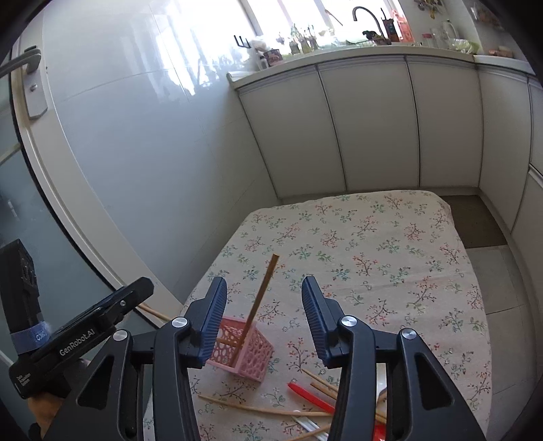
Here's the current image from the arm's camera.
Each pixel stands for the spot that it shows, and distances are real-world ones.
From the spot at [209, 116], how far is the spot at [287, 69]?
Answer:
Roughly 39.8 cm
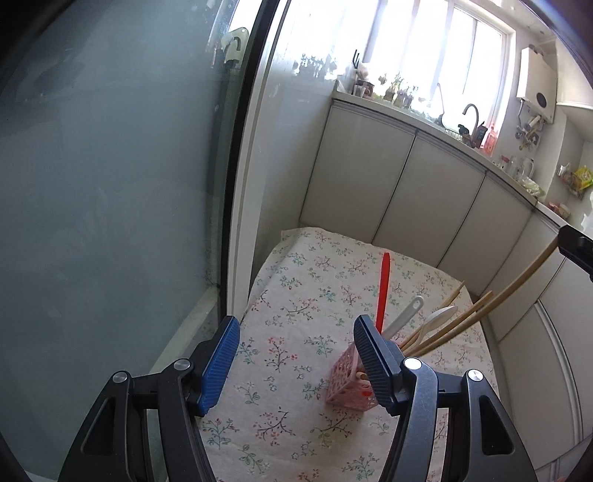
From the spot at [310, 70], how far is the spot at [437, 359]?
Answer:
Roughly 80.1 cm
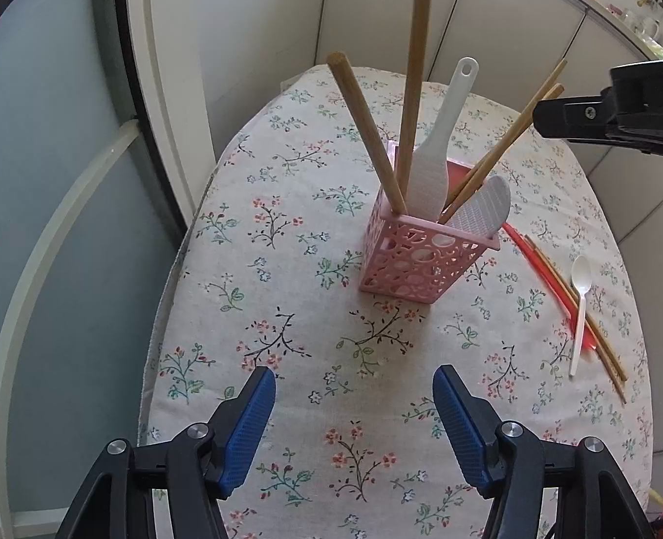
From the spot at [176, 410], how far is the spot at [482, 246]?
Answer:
Roughly 23.7 cm
